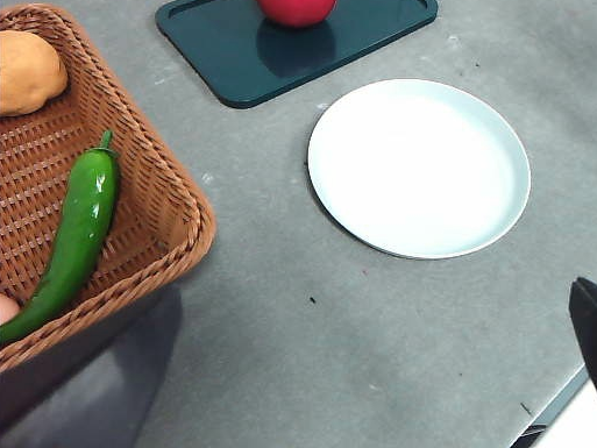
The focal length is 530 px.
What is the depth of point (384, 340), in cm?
36.6
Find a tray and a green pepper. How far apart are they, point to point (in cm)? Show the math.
Tray: at (231, 52), depth: about 51.4 cm
Green pepper: at (78, 227), depth: about 35.2 cm
Offset across the image: about 16.2 cm
Depth offset = 51.4 - 35.2 = 16.2 cm
Total distance = sqrt(offset across the image^2 + depth offset^2) = sqrt(16.2^2 + 16.2^2) = 22.9 cm
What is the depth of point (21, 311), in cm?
30.7
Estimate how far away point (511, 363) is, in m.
0.365
